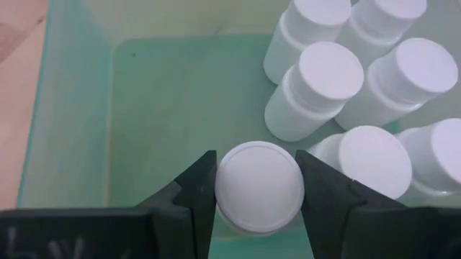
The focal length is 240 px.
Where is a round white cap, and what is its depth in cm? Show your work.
Pixel: (260, 183)
Opposite edges: (259, 142), (259, 234)
Size in pixels = 234 - 142 = 92 px
True size ≈ 3.6 cm
Distance from the camera = focal length · true size / size in pixels = 240 · 3.6 / 92 = 9.4 cm
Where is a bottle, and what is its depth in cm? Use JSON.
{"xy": [412, 75], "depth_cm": 12.7}
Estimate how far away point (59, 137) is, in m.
0.119
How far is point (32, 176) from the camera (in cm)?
9.9
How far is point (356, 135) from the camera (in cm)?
11.2
